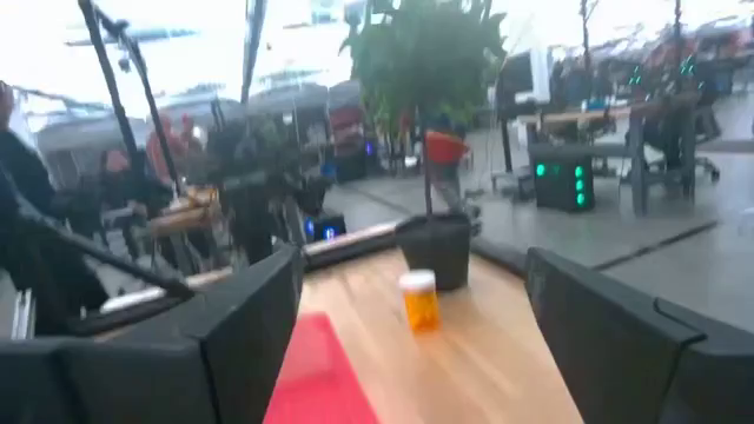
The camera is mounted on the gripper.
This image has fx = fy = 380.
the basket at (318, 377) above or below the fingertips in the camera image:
below
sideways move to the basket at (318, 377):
left: 3 inches
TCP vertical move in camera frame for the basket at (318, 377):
down
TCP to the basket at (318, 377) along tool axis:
9 inches
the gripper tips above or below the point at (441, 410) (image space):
above
